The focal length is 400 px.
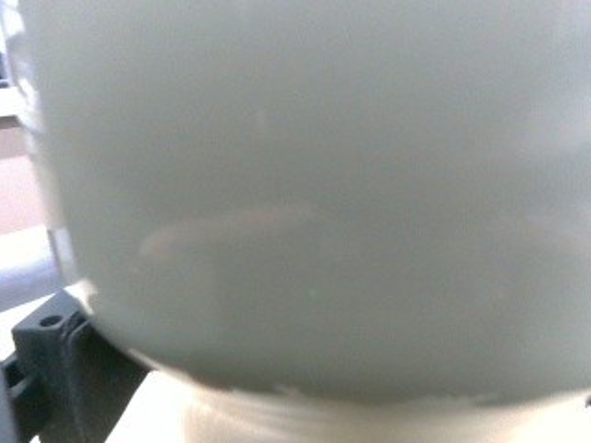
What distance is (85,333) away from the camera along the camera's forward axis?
0.259 feet

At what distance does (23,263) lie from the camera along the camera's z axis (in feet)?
5.914

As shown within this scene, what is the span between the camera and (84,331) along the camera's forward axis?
0.258 ft

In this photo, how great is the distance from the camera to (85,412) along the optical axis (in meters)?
0.079

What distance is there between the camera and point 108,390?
3.34 inches

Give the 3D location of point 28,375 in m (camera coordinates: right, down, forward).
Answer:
(-0.050, 0.029, 0.077)

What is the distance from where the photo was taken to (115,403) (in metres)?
0.087

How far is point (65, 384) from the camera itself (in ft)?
0.249

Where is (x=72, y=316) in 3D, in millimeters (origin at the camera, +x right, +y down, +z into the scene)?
(-43, 19, 80)

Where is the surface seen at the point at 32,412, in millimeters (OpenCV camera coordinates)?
(-48, 35, 75)

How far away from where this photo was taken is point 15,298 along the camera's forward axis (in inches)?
61.01

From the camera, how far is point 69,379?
2.98 inches
